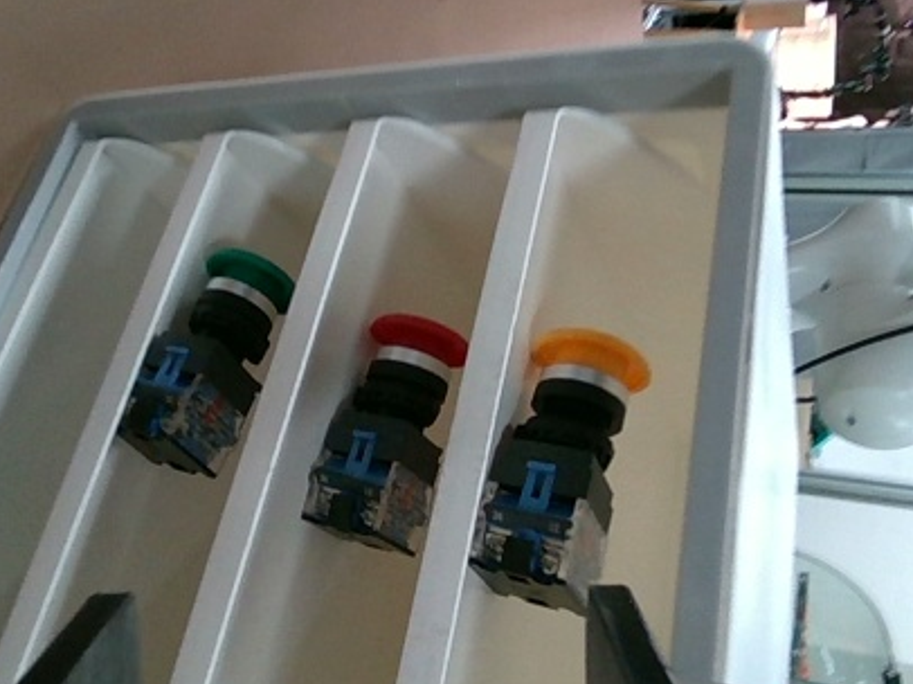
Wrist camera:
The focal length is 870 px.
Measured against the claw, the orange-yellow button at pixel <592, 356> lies right.
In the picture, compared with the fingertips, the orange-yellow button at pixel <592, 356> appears higher.
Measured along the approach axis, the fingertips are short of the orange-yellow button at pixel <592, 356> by 9.6 centimeters.
